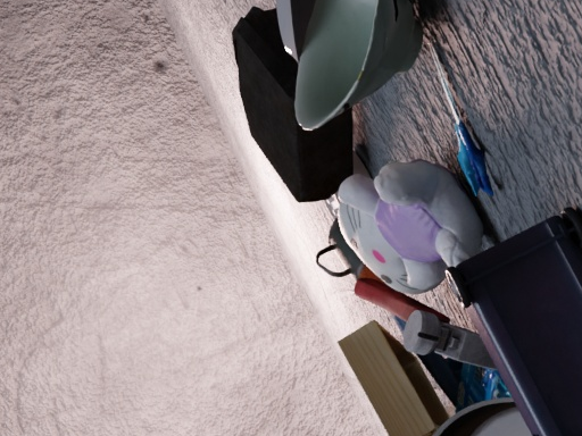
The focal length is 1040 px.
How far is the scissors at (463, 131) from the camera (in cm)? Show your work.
Edges: (435, 43), (484, 196)
Actual span across the view ~ 12.5 cm
Apparent span = sqrt((484 - 435)**2 + (196 - 43)**2) = 161 px
Depth = focal length * actual span / apparent span = 1040 * 12.5 / 161 = 80.7 cm
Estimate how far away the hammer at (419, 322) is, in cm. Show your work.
Edges: (354, 292), (492, 368)
Actual span across the view ~ 15.6 cm
Apparent span = sqrt((492 - 354)**2 + (368 - 292)**2) = 158 px
Depth = focal length * actual span / apparent span = 1040 * 15.6 / 158 = 102.7 cm
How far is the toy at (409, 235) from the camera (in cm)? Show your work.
Edges: (355, 171), (444, 279)
Actual span across the view ~ 13.0 cm
Apparent span = sqrt((444 - 355)**2 + (279 - 171)**2) = 140 px
Depth = focal length * actual span / apparent span = 1040 * 13.0 / 140 = 96.6 cm
